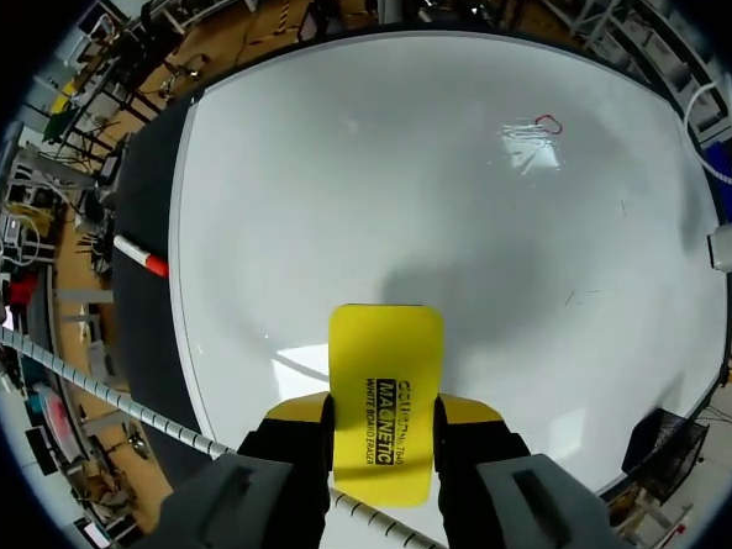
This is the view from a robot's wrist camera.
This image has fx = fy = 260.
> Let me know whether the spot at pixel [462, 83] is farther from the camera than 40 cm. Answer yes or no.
No
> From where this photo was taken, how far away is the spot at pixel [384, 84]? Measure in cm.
19.4 cm
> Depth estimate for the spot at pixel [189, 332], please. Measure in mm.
196 mm
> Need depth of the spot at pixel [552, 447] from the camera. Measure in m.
0.147 m
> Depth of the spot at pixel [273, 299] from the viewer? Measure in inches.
7.4 in
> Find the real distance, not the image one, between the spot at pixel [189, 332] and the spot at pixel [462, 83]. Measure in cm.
34.3 cm
